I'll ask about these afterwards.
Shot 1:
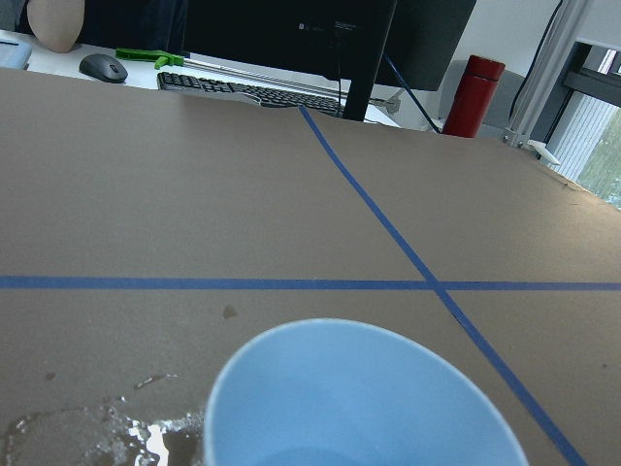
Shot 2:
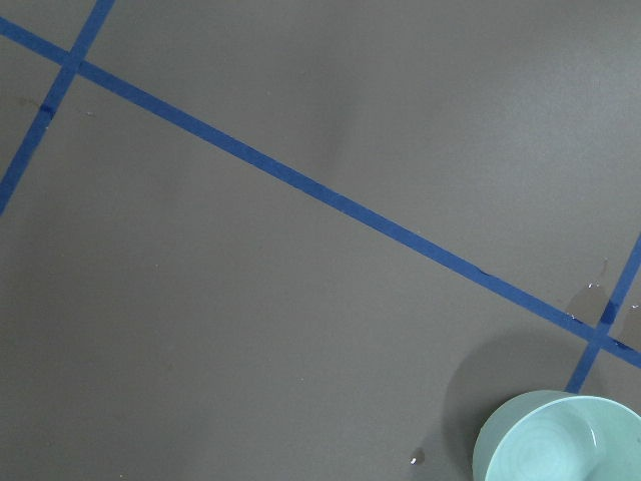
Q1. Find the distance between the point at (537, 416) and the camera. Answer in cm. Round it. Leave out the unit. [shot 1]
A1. 24

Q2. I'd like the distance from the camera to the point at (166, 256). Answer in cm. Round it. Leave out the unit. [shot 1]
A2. 28

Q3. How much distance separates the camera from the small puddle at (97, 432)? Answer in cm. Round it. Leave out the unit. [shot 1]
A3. 18

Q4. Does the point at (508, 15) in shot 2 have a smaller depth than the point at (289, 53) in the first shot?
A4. Yes

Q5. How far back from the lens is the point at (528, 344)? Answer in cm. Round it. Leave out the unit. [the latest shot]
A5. 32

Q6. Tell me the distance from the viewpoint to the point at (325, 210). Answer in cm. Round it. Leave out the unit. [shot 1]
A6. 39

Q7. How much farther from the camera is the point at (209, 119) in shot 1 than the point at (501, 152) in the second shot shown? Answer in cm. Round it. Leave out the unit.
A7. 21

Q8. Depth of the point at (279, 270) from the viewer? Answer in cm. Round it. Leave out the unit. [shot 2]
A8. 31

